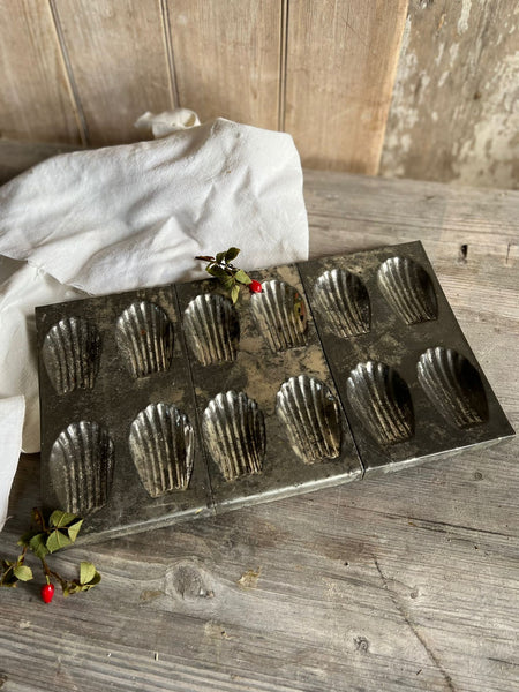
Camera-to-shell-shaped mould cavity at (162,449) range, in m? It's roughly 0.692 m from the lens.
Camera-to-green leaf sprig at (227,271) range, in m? It's roughly 0.752 m from the lens.
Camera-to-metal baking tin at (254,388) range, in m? It's roughly 0.705 m from the lens.
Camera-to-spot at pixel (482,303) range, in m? It's roughly 0.796 m from the lens.
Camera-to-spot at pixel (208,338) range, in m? It's roughly 0.753 m from the lens.
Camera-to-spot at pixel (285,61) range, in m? It's roughly 0.837 m from the lens.
